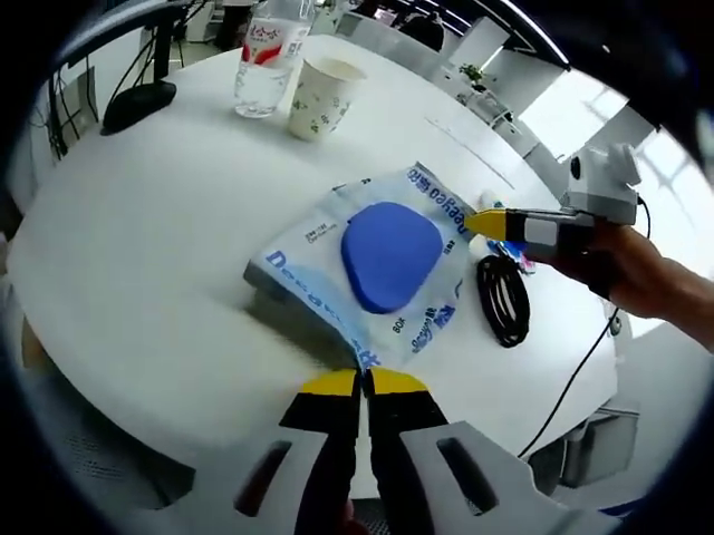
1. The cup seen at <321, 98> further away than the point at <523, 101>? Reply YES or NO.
NO.
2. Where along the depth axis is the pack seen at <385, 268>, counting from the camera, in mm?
About 163 millimeters.
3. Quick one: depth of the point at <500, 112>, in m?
About 2.296 meters.
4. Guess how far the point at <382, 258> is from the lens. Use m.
About 0.164 meters.
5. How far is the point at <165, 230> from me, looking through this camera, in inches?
About 4.5 inches.
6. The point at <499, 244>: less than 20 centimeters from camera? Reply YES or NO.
NO.
